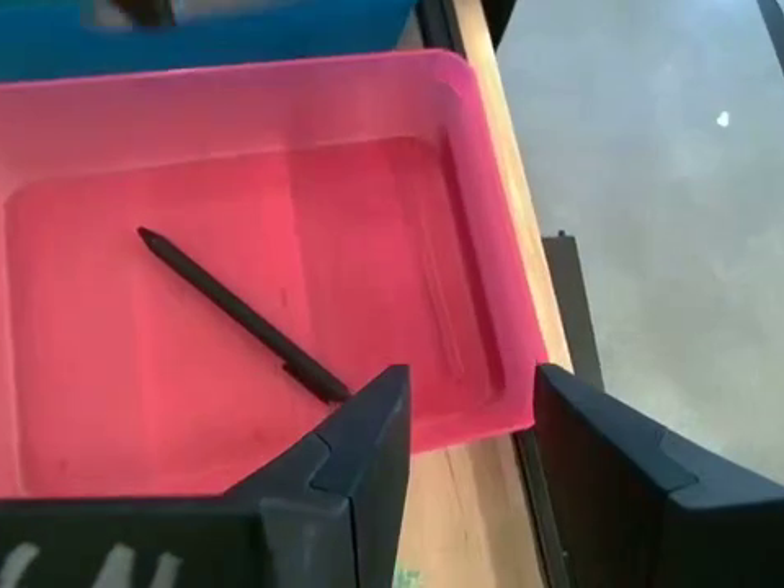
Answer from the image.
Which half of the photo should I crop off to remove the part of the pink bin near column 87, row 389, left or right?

left

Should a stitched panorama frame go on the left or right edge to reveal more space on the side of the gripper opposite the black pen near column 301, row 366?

right

